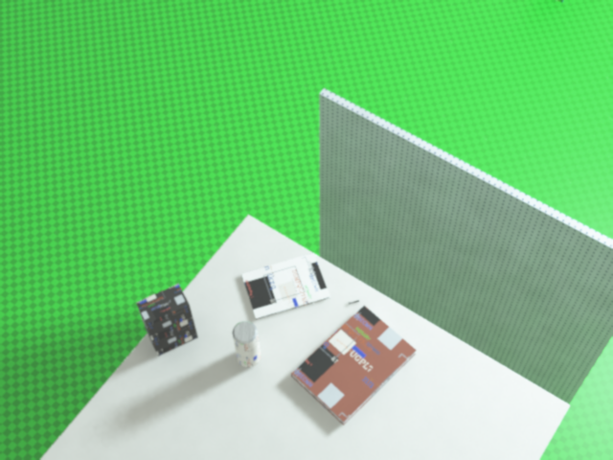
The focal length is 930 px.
The range from the camera to the can at (246,343) is one hundred ninety-six centimetres.
The z-distance from the camera to the point at (310,240) is three hundred twenty-four centimetres.
Between the box at (168,319) and the point at (397,212), the lens is nearest to the box at (168,319).
distance from the box at (168,319) to the point at (277,47) is roughly one hundred ninety-six centimetres
The point at (402,363) has a depth from the camera of two hundred five centimetres.
The book at (285,286) appears at a camera distance of two hundred seventeen centimetres.
Looking through the camera, the point at (345,377) is about two hundred four centimetres away.
As the crow flies, the point at (345,377) to the book at (285,286) is twenty-seven centimetres.
